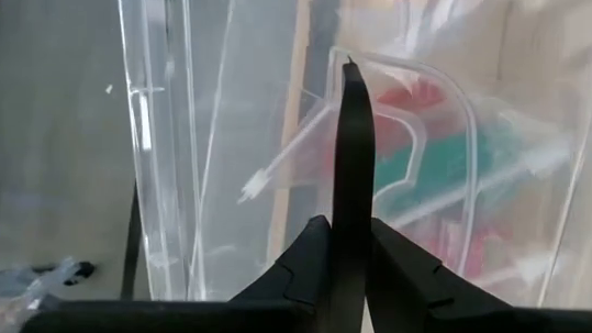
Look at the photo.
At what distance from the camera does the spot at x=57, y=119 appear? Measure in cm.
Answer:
185.3 centimeters, roughly.
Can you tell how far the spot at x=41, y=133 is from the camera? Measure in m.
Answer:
1.905 meters.
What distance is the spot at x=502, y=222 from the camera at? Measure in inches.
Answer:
About 10.2 inches.
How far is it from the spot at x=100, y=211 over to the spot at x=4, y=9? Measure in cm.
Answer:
Best guess: 146.5 centimeters.
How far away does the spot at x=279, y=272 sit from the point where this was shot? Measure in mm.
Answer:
Approximately 71 millimeters.
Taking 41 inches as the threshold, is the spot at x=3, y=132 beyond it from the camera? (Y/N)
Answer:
Y
